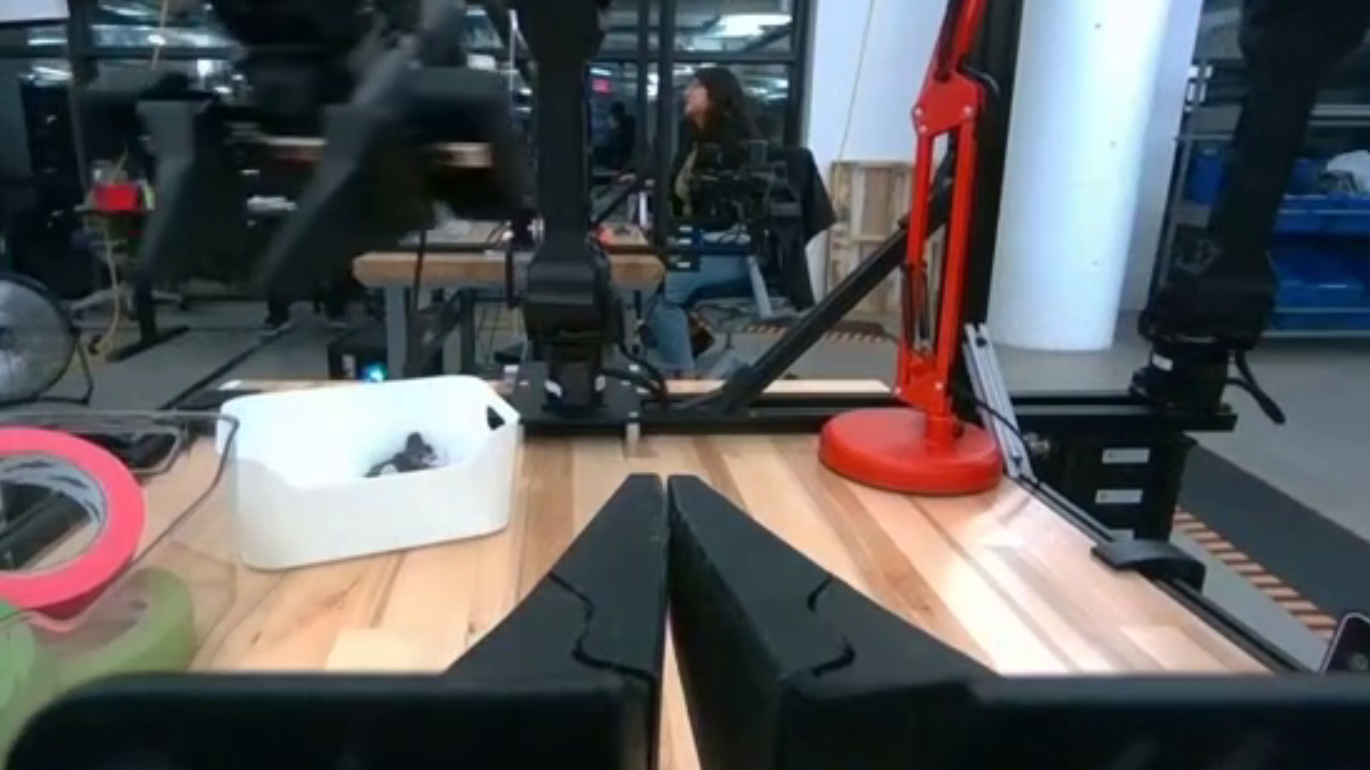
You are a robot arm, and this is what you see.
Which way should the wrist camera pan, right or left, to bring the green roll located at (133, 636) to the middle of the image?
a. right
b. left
b
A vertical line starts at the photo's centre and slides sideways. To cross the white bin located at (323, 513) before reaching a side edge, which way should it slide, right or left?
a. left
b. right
a
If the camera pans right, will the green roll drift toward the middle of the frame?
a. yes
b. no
b
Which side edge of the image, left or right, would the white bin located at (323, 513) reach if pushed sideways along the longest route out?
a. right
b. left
a
